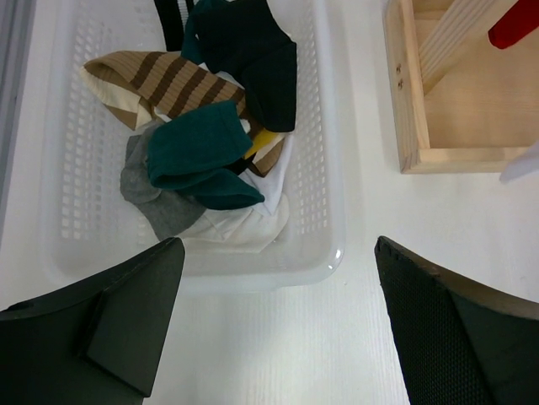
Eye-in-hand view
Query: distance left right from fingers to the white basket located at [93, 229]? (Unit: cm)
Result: left by 18.3
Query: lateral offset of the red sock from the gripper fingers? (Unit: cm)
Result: right by 22.1
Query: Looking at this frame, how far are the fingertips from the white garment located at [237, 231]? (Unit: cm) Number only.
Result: 22.6
